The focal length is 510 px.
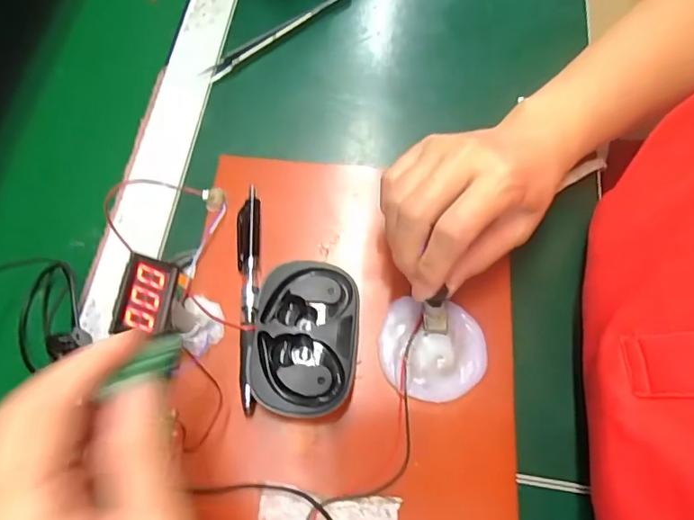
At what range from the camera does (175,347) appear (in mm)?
207

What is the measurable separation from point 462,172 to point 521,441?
0.16 meters

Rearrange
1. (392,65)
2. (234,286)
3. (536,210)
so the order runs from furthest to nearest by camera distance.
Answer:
(392,65) > (234,286) > (536,210)

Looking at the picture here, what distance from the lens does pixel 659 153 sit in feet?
0.95

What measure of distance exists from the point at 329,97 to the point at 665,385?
0.943ft

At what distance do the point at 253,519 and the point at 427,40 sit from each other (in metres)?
0.38

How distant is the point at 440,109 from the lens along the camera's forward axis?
407mm

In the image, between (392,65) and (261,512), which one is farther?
(392,65)

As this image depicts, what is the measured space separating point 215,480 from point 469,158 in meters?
0.22

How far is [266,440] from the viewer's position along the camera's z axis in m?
0.29

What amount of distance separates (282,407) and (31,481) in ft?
0.44

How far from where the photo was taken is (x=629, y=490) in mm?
237

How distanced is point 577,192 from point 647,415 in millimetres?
174

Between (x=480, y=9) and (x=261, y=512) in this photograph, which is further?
(x=480, y=9)

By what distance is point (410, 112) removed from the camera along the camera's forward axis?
0.40m

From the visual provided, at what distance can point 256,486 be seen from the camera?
27.8 cm

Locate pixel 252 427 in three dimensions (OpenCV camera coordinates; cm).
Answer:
(-5.5, 9.6, 29.1)

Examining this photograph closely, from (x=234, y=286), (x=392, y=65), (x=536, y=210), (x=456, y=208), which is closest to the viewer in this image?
(x=456, y=208)

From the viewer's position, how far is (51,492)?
155 mm

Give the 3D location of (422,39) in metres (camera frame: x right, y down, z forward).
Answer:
(0.062, -0.184, 0.429)

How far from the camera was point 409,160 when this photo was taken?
0.986 feet

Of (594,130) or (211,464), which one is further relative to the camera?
(594,130)

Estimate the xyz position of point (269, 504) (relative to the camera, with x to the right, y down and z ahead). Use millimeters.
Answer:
(-43, 133, 277)
